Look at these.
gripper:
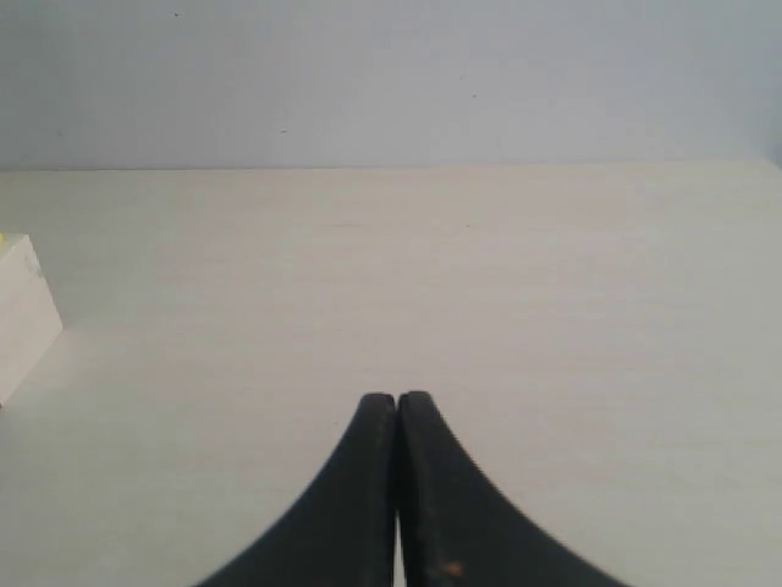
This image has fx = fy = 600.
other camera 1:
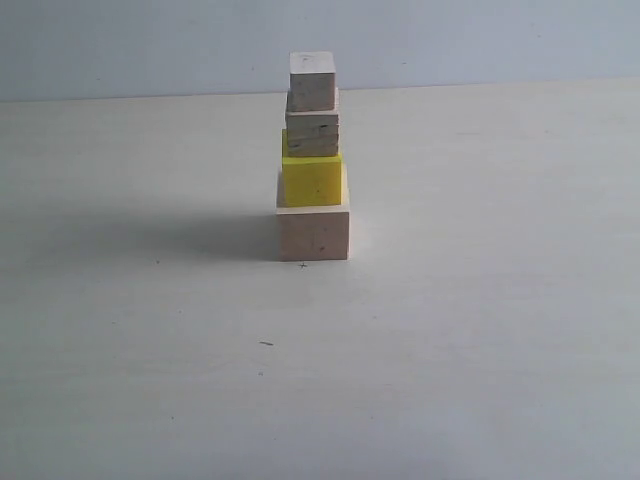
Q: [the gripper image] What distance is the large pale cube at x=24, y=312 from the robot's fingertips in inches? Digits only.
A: 14.6
